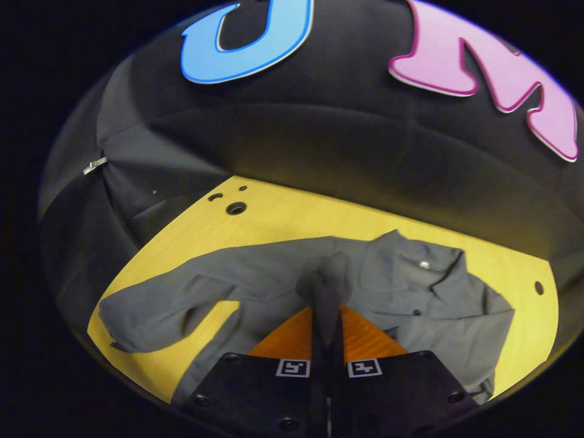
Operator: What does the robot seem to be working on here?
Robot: It seems to be handling a garment laid out on a table, perhaps to fold or straighten it.
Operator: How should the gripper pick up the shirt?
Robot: Pinch the fabric gently at an edge and lift it slowly so it doesn't bunch up or pull on the buttons.
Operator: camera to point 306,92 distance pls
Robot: Roughly 0.240 m.
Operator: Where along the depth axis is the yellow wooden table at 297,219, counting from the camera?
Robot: Roughly 0.432 m.
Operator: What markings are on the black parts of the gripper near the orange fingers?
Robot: Each side has a square black-and-white marker that looks like a printed fiducial tag.
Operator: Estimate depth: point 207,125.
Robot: Roughly 0.395 m.
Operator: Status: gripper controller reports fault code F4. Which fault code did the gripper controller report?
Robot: The gripper controller reported fault code F4.
